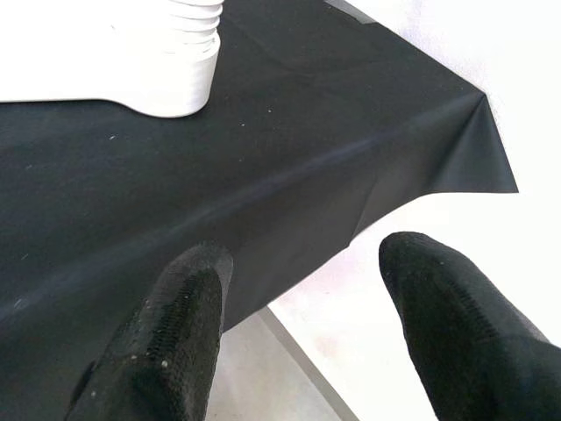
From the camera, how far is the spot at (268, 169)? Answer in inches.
9.5 in
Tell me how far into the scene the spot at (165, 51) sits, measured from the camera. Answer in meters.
0.198 m
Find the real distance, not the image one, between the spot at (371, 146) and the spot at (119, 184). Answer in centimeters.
19.8 cm
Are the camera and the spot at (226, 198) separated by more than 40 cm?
No
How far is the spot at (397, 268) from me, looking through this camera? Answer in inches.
3.6 in
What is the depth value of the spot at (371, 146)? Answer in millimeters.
301 mm
